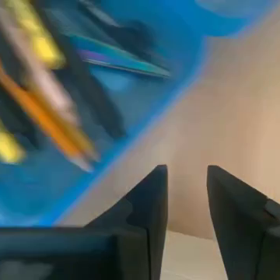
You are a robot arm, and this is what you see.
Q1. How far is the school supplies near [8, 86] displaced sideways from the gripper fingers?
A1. Just about 8.2 cm to the left.

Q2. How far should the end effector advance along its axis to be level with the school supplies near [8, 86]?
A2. The school supplies near [8, 86] is 2.2 cm ahead.

